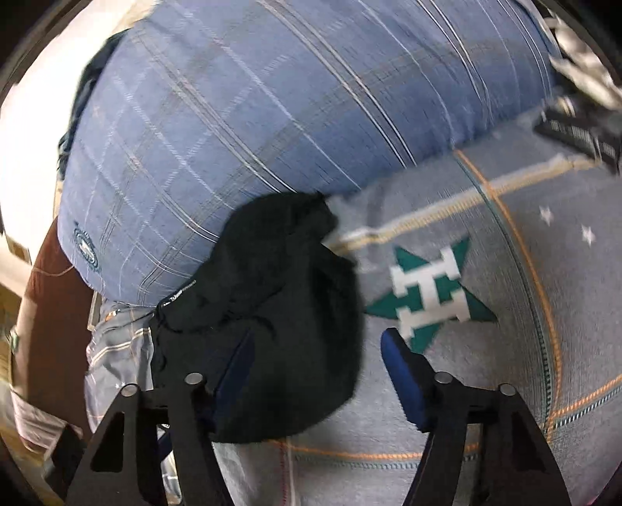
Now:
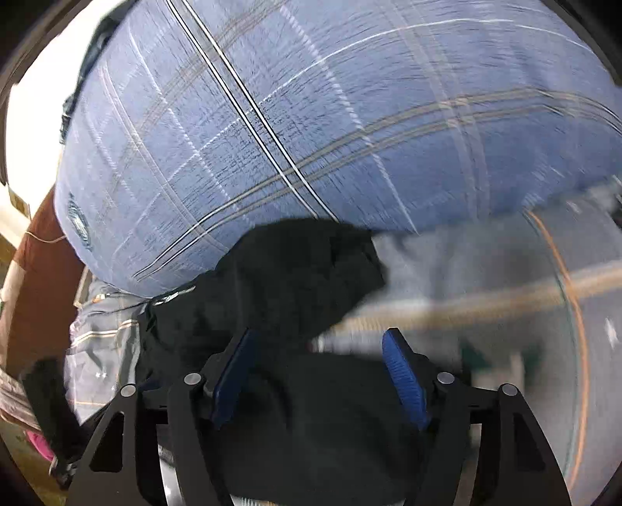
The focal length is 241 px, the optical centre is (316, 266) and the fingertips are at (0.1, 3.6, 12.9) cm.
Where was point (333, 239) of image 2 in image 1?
[294, 205]
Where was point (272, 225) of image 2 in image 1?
[248, 206]
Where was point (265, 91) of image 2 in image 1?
[223, 108]
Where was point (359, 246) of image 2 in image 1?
[314, 207]
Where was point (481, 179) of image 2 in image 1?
[395, 133]
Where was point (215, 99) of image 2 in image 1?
[191, 120]
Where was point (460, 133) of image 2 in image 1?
[365, 103]
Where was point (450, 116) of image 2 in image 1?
[354, 94]
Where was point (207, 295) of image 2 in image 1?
[205, 280]
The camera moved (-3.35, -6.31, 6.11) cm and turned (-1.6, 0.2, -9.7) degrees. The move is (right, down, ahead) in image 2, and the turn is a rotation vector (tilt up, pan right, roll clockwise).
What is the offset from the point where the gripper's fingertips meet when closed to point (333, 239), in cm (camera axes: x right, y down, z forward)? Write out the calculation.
Same point in image 1: (294, 205)
Lens distortion: small
Corrected for the turn = (294, 205) rotated by (1.6, -0.2, 9.7) degrees = (304, 195)
Shift in y = 195 − 239 = -44 px
Pixels from centre = 195 − 266 = -71 px
Depth = (focal length × move down − pixels from centre × move ahead) ÷ shift = (241 × (-6.31) − (-71) × 6.11) ÷ (-44) = (-1520.71 − (-433.81)) ÷ (-44) = -1086.9 ÷ (-44) = 24.7 cm
Right of the camera = (x − centre x) × depth ÷ focal length = (333 − 316) × 24.7 ÷ 241 = 1.7 cm
Down from the camera = (y − centre y) × depth ÷ focal length = (239 − 266) × 24.7 ÷ 241 = -2.8 cm
From the fingertips = (right, down, depth) − fingertips = (1.7, -2.8, 24.7) − (0.1, 3.6, 12.9) = (1.6, -6.4, 11.8) cm
Would closing now pinch that exact spot? no
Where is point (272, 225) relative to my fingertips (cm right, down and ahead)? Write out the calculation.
Same point in image 1: (248, 206)
Lens distortion: too large to triangulate
Estimated depth ≈ 25.7 cm
Right of the camera ≈ -4.8 cm
Down from the camera ≈ -4.5 cm
From the fingertips = (right, down, depth) − fingertips = (-4.8, -4.5, 25.7) − (0.1, 3.6, 12.9) = (-4.9, -8.1, 12.8) cm
Would closing now pinch that exact spot? no
